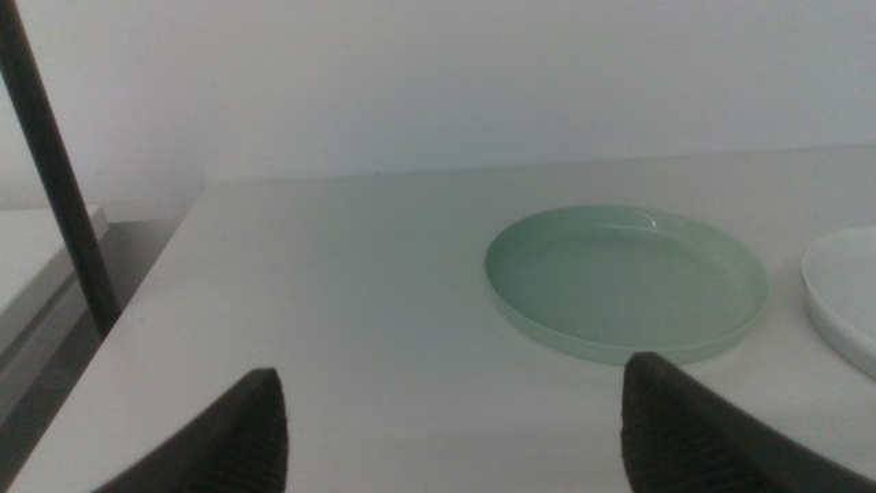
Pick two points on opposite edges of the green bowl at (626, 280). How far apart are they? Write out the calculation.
Physical size ≈ 17.9 cm
Opposite edges: (490, 285), (767, 285)
Apparent size = 767 − 490 = 277 px
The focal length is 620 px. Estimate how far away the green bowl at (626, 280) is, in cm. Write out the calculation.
Depth = focal length × physical size ÷ apparent size = 620 × 17.9 ÷ 277 = 40.1 cm
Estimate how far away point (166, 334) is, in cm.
41.1
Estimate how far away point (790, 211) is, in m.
0.52
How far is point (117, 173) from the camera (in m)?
0.62
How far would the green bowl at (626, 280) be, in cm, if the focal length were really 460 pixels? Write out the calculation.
Depth = focal length × physical size ÷ apparent size = 460 × 17.9 ÷ 277 = 29.7 cm
